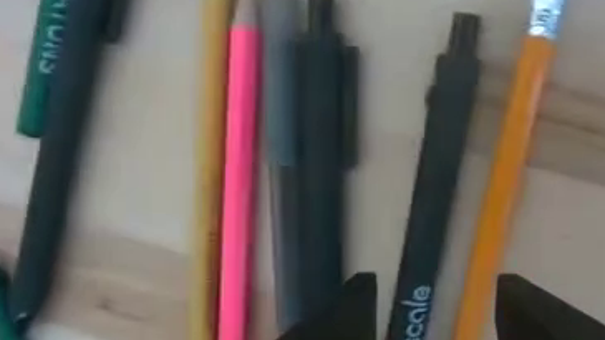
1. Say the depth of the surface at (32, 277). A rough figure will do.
about 18 centimetres
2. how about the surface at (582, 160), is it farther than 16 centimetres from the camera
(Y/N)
N
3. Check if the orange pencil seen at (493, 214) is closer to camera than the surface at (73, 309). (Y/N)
Y
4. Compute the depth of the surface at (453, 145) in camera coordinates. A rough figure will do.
about 12 centimetres
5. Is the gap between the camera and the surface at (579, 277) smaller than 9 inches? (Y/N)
Y
